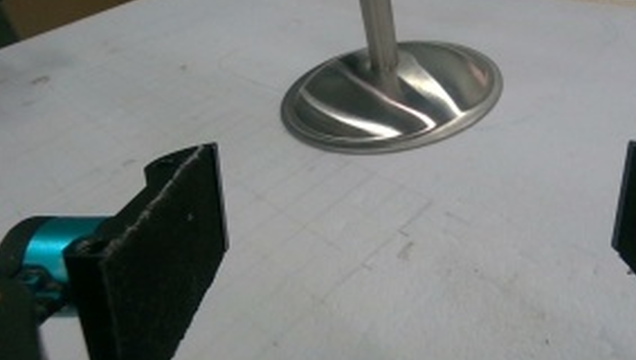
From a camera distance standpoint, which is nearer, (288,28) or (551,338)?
(551,338)

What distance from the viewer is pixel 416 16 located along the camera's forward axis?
422 millimetres

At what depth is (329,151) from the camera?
0.925 ft

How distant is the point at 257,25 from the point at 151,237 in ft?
1.471

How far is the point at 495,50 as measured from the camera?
33.9 cm

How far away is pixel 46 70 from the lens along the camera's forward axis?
0.513 metres

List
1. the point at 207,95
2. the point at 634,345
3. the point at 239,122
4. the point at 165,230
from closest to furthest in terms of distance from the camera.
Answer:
the point at 165,230
the point at 634,345
the point at 239,122
the point at 207,95

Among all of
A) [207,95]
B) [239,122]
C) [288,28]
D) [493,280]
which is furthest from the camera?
[288,28]

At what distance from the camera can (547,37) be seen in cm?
33.9

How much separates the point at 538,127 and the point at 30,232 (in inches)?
9.65

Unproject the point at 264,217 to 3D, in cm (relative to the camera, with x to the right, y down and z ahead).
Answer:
(-2.6, 1.8, 24.9)

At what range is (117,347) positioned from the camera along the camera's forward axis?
0.068 metres

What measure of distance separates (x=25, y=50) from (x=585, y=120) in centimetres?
59.7

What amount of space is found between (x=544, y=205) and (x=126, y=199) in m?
0.224

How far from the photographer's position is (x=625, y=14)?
0.340 meters

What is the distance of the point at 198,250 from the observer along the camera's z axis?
0.090m

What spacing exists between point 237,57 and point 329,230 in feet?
0.836

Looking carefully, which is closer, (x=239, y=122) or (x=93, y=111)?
(x=239, y=122)

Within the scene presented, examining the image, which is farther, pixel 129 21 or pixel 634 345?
pixel 129 21

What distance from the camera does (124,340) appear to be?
0.069 metres

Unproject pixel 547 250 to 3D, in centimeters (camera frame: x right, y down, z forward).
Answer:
(9.3, 2.9, 19.1)

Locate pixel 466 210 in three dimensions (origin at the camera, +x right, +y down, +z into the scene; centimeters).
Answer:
(6.8, 1.4, 22.0)
